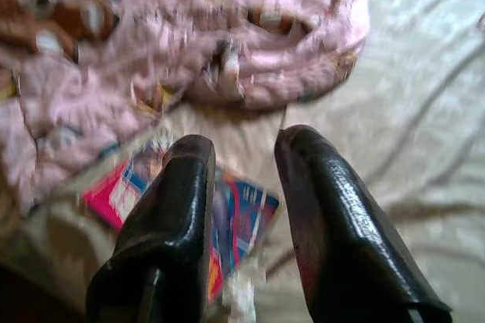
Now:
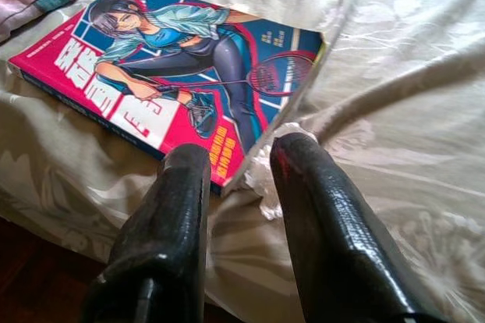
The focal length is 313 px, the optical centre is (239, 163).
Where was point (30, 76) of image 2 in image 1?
[93, 209]
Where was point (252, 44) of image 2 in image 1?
[236, 199]
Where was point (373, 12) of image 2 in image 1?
hidden
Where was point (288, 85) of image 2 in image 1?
[255, 232]
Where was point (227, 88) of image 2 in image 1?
[217, 228]
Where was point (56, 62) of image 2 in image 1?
[110, 200]
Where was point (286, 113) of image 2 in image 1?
[252, 251]
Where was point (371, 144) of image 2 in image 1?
hidden
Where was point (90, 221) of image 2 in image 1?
hidden
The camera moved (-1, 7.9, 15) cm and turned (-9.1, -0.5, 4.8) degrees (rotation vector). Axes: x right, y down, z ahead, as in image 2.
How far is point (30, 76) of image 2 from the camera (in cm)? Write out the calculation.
In image 1: (93, 209)
Lens distortion: small
Corrected for the turn = (93, 209) rotated by (9.1, 0.5, -4.8) degrees = (100, 171)
Parallax in y = 171 − 76 = 95 px
Pixels from centre = 171 − 163 = 8 px
Depth = (focal length × move down − pixels from centre × move ahead) / parallax = (313 × 7.9 − 8 × 15) / 95 = (2472.7 − 120) / 95 = 2352.7 / 95 = 24.8 cm
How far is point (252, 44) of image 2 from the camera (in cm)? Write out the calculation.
In image 1: (236, 199)
Lens distortion: small
Corrected for the turn = (236, 199) rotated by (9.1, 0.5, -4.8) degrees = (240, 149)
Parallax in y = 149 − 44 = 105 px
Pixels from centre = 149 − 163 = -14 px
Depth = (focal length × move down − pixels from centre × move ahead) / parallax = (313 × 7.9 − (-14) × 15) / 105 = (2472.7 − (-210)) / 105 = 2682.7 / 105 = 25.5 cm
